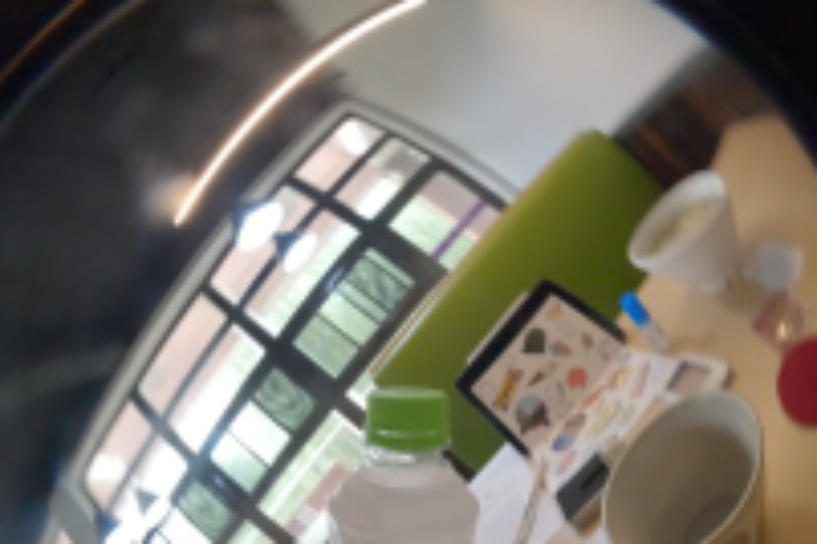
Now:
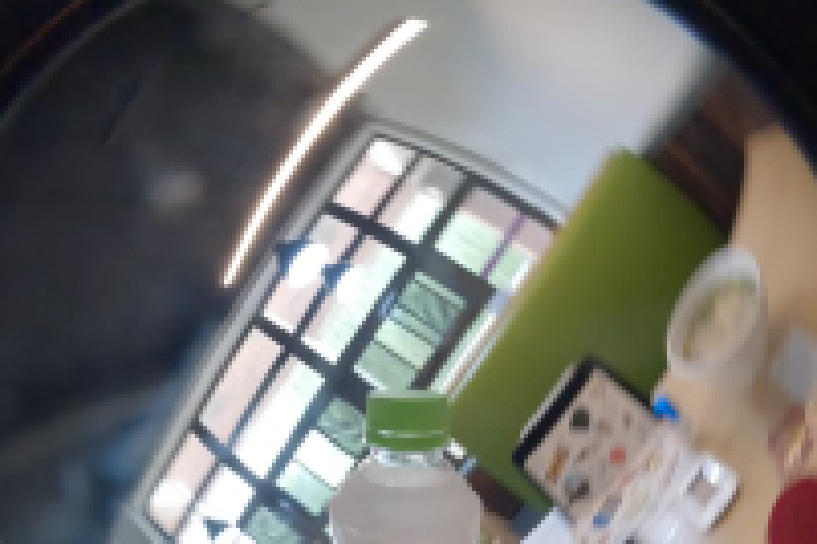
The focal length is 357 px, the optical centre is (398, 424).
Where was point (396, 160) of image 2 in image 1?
[362, 140]
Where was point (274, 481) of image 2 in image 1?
[208, 454]
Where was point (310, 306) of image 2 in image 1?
[257, 277]
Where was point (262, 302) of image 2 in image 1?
[210, 270]
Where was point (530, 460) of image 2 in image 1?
[476, 386]
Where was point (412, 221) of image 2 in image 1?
[369, 203]
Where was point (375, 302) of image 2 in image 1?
[323, 276]
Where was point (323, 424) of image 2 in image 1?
[260, 397]
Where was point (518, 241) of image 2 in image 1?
[473, 226]
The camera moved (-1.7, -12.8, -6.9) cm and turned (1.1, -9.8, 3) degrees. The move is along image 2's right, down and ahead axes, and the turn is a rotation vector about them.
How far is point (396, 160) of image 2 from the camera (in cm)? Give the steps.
In image 1: (362, 140)
Lens distortion: too large to triangulate
Estimated depth ≈ 278.4 cm
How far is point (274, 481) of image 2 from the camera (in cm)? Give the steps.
In image 1: (208, 454)
Lens distortion: too large to triangulate
Estimated depth ≈ 340.2 cm
